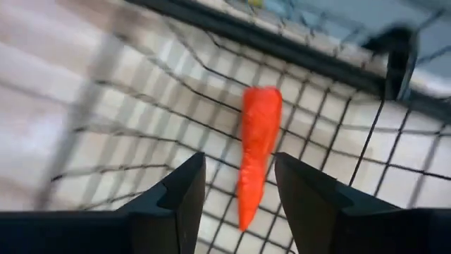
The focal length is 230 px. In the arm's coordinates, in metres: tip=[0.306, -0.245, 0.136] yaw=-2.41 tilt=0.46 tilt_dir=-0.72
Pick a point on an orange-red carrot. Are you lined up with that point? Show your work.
Orange-red carrot: at (262, 103)
Where the gripper would land: (241, 156)
Gap right in the picture ≈ 0.019 m
Gap up in the picture ≈ 0.050 m
Picture right, in the arm's axes = (cos(yaw), sin(yaw)) = (cos(-2.41), sin(-2.41)) = (-0.744, -0.668)
Picture up, in the arm's axes = (-sin(yaw), cos(yaw)) = (0.668, -0.744)
Move = gap right * picture right + gap up * picture up = 0.019 * (-0.744, -0.668) + 0.050 * (0.668, -0.744) = (0.019, -0.050) m
New position = tip + move = (0.306, -0.245) + (0.019, -0.050) = (0.325, -0.295) m
Length of the move = sqrt(0.019^2 + (-0.050)^2) = 0.053 m
Lined up (within 0.02 m)? 0.053 >= 0.02, so no
